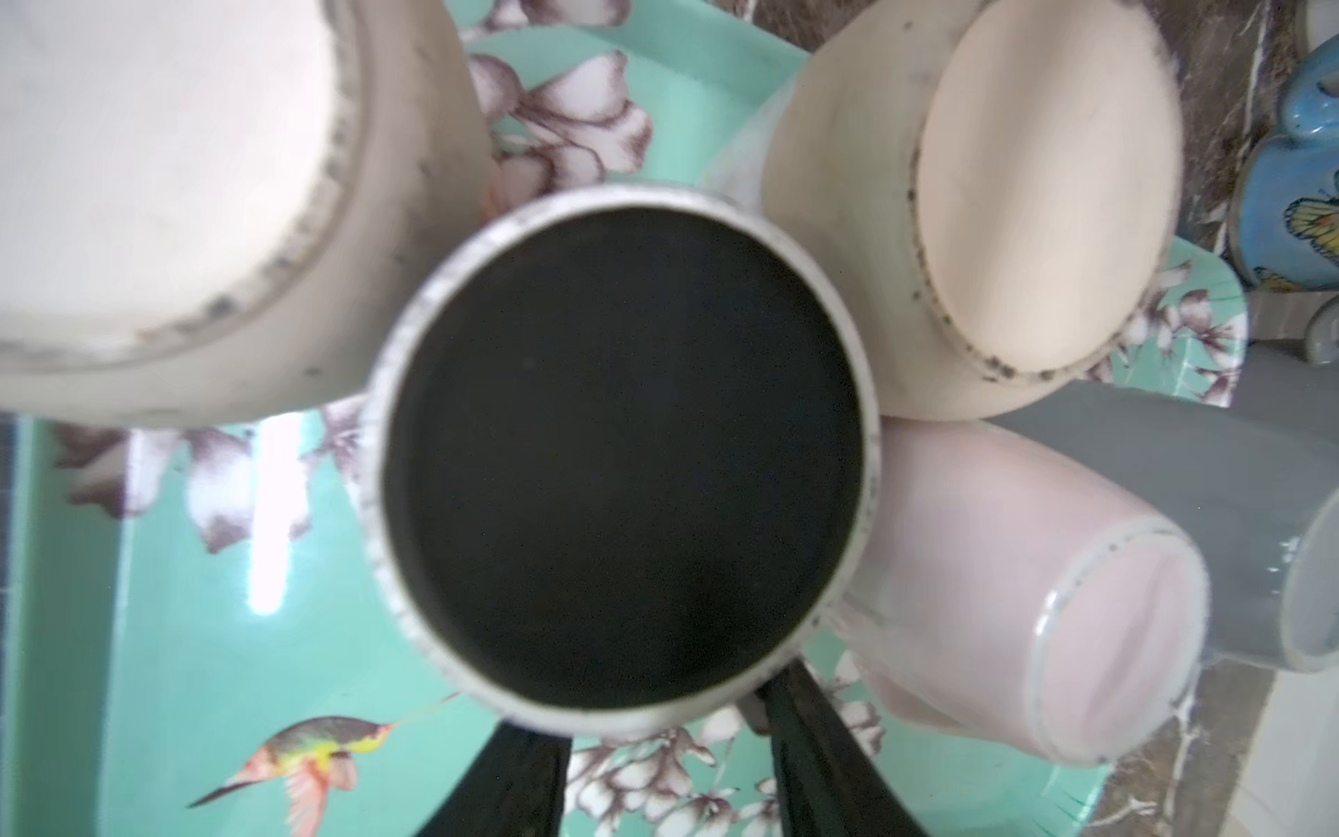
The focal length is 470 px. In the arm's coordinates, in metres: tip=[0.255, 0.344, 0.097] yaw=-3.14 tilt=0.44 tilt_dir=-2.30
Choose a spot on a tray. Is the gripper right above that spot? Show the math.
Tray: pixel (202, 626)
Where the gripper would land: (604, 531)
Gap right in the image: about -0.122 m
Gap up in the image: about -0.017 m
Image right, in the arm's axes = (cos(yaw), sin(yaw)) = (cos(-3.14), sin(-3.14)) = (-1.000, -0.002)
Image up, in the arm's axes = (-sin(yaw), cos(yaw)) = (0.002, -1.000)
Move = gap right * image right + gap up * image up = -0.122 * (-1.000, -0.002) + (-0.017) * (0.002, -1.000) = (0.122, 0.017) m
New position = tip + move = (0.255, 0.344) + (0.122, 0.017) = (0.377, 0.361) m
Length of the move = sqrt(0.122^2 + 0.017^2) = 0.123 m
Lined up (within 0.02 m)? 0.123 >= 0.02, so no
